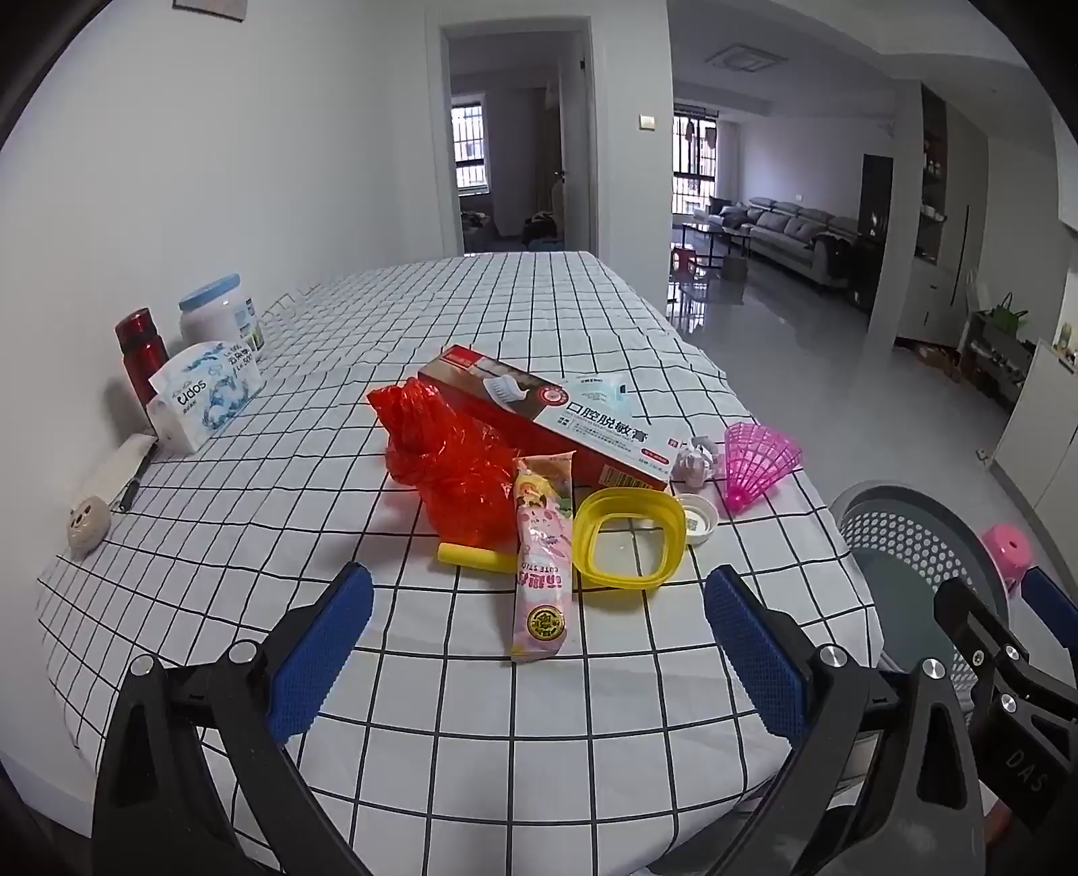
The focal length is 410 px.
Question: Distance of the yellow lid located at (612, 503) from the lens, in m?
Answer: The camera is 0.288 meters from the yellow lid located at (612, 503).

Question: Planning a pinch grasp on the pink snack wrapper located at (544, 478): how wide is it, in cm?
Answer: Somewhere near 2.9 centimeters.

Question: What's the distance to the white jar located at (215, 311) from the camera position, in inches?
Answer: Looks like 19.3 inches.

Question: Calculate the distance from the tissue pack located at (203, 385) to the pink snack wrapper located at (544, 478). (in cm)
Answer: ~46.3 centimeters

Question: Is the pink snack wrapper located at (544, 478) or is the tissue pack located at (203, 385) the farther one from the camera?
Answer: The tissue pack is the more distant one.

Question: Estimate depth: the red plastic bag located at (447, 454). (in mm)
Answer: About 244 millimeters.

